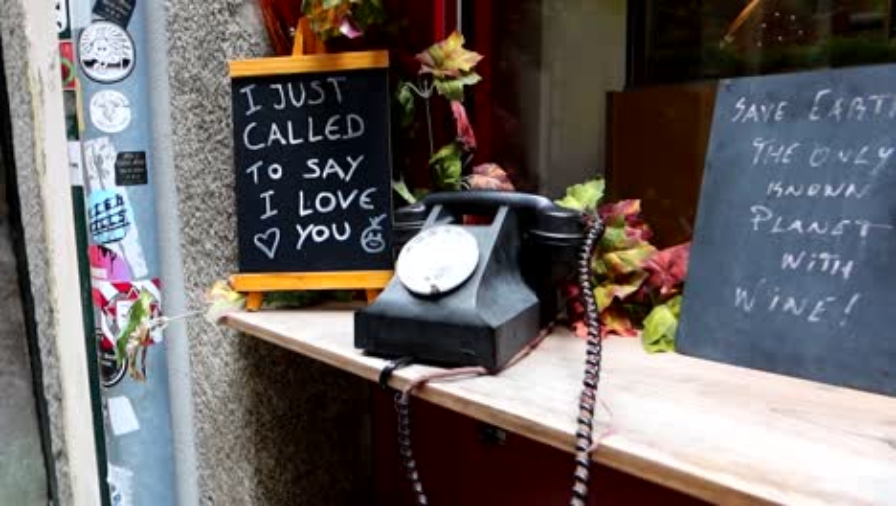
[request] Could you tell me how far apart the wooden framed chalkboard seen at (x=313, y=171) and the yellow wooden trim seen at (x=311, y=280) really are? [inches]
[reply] about 4.2 inches
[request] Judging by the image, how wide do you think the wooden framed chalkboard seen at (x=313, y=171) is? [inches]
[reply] about 5.9 inches
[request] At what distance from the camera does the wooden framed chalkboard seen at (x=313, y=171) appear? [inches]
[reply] about 41.6 inches
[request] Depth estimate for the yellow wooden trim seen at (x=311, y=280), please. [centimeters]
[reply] about 105.5 centimeters
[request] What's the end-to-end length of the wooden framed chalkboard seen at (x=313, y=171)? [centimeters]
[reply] about 22.7 centimeters
